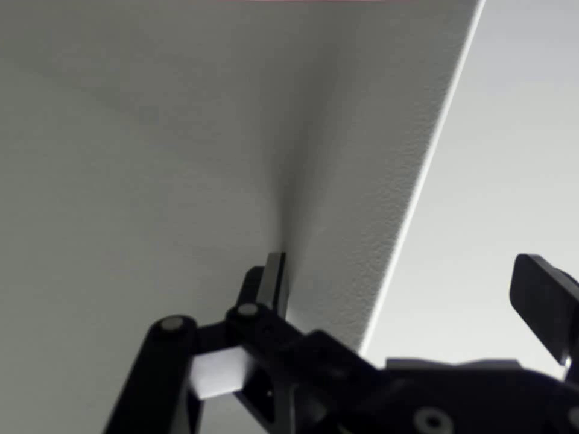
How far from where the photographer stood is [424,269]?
1.373ft

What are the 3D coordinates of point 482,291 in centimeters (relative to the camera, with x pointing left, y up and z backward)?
(-20.2, -7.8, -42.0)

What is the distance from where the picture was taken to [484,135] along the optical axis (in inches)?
17.11

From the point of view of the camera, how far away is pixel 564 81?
448mm

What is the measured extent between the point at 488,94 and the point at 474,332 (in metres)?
0.26

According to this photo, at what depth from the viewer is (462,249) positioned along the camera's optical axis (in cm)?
41.8

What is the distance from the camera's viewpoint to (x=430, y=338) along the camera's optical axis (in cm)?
42.3

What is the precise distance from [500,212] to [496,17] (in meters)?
0.23

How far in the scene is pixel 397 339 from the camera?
42.5 cm

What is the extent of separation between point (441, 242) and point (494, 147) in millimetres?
121

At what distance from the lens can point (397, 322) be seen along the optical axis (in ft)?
1.39

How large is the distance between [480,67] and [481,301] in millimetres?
256

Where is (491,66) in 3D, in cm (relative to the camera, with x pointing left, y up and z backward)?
(-22.6, 16.8, -44.7)

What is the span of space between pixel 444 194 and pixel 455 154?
0.05 m

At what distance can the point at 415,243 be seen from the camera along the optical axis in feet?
1.38

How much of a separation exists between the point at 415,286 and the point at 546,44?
0.32 m

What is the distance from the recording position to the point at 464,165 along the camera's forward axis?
42.9cm

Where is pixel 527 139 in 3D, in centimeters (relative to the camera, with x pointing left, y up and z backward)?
(-26.1, 8.5, -43.6)
